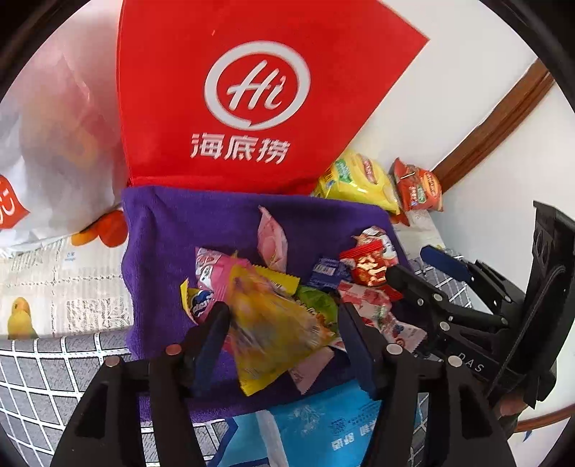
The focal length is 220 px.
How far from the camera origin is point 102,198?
0.573 feet

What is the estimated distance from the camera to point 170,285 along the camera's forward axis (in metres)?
0.179

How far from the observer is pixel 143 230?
175mm

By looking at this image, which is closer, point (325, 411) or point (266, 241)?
point (325, 411)

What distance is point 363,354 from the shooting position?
76 millimetres

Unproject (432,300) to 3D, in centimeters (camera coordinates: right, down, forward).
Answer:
(9.7, 3.3, 11.7)

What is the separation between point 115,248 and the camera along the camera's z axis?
18.7 centimetres

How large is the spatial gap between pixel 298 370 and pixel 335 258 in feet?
0.509

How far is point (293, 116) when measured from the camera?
171 millimetres

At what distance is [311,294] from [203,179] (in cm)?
15.7

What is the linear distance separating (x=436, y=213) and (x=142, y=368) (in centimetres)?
72.9

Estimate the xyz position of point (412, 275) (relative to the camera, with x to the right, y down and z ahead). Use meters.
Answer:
(0.093, 0.019, 0.140)

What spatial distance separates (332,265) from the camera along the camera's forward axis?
248mm

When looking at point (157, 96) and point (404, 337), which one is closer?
point (157, 96)

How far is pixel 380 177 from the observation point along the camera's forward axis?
36.1cm

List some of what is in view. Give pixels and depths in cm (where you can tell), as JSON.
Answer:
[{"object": "yellow packet", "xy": [273, 331]}, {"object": "blue pack", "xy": [323, 424], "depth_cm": 12.6}, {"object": "purple cloth", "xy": [173, 230], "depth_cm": 20.1}, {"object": "red paper bag", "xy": [252, 90], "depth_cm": 13.9}]

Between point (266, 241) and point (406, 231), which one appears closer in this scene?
point (266, 241)

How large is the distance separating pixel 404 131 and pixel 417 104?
0.073 metres
